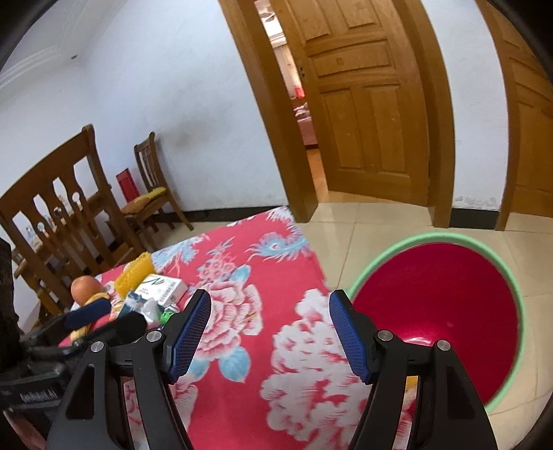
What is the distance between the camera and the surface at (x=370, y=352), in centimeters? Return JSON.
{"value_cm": 6.5}
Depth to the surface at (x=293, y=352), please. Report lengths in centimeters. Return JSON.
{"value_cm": 17.2}
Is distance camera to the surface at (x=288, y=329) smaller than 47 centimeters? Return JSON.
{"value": true}
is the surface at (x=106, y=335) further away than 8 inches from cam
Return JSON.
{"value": false}
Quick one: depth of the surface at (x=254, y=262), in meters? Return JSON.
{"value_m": 0.298}
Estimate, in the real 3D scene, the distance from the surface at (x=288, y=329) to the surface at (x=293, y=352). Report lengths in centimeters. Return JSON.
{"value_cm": 2.7}
